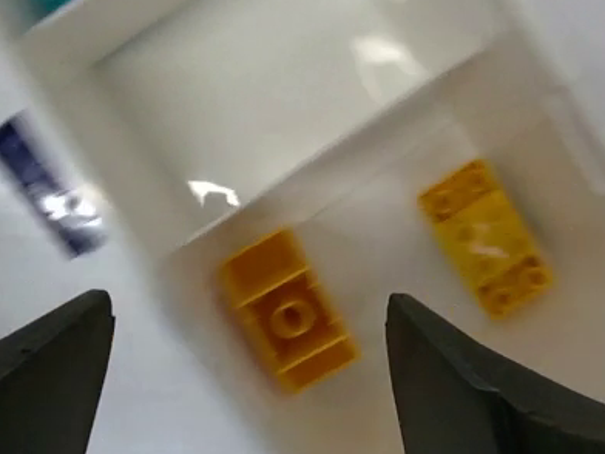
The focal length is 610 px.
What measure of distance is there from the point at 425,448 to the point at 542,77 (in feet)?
0.415

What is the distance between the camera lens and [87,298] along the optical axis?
0.434 ft

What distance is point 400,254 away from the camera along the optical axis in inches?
10.76

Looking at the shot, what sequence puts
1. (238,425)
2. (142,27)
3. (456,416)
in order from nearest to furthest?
(456,416)
(142,27)
(238,425)

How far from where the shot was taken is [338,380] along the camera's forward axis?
27.6cm

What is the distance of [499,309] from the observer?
0.859 feet

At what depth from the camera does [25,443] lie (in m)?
0.095

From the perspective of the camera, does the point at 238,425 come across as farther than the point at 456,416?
Yes

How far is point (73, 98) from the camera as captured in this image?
242 mm

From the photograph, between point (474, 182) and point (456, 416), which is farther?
point (474, 182)

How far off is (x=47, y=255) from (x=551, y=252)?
220mm

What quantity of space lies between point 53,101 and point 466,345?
0.553 feet

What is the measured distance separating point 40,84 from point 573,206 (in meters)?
0.197

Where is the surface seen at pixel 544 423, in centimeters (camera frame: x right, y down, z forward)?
(2.8, 2.3, 7.1)

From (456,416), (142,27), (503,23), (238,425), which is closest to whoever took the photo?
(456,416)

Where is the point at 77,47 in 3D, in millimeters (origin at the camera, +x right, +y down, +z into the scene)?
(-84, -67, 221)

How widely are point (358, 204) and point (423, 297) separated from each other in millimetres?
51

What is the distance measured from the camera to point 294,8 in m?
0.263

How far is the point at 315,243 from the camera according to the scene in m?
0.270

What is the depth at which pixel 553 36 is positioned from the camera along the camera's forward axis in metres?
0.273

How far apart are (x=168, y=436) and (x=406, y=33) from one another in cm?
20.8

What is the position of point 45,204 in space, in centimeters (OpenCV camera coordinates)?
(-11.4, -1.0, 26.3)

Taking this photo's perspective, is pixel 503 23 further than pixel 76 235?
No
